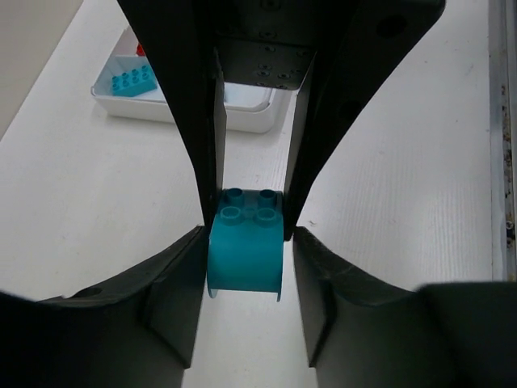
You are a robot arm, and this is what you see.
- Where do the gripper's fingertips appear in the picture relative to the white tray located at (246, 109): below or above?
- In the picture, the gripper's fingertips are below the white tray located at (246, 109).
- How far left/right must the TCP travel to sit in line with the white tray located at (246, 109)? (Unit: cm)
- 1.0 centimeters left, more or less.
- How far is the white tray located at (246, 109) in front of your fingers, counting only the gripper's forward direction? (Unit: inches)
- The white tray located at (246, 109): 9.4 inches.
